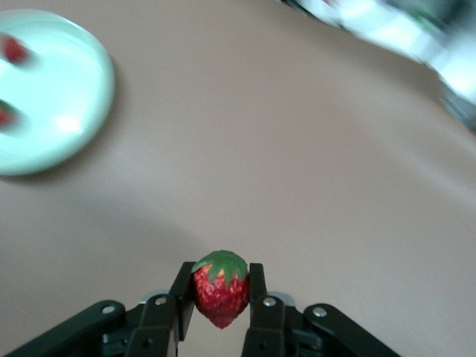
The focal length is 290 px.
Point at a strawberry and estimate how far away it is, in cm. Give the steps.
Pixel: (220, 273)
Edges: (218, 250), (225, 327)
Apparent span = √((225 - 218)² + (327 - 250)²) = 77 px
Actual span ≈ 3.5 cm
Depth = focal length · actual span / apparent span = 290 · 3.5 / 77 = 13.2 cm
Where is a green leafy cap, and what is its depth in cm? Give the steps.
Pixel: (227, 260)
Edges: (204, 257), (243, 279)
Apparent span = √((243 - 204)² + (279 - 257)²) = 45 px
Actual span ≈ 2.3 cm
Depth = focal length · actual span / apparent span = 290 · 2.3 / 45 = 14.8 cm
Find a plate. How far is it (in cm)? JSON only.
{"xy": [60, 91], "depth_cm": 33.9}
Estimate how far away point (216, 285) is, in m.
0.130
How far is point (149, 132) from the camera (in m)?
0.329
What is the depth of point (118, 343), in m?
0.105
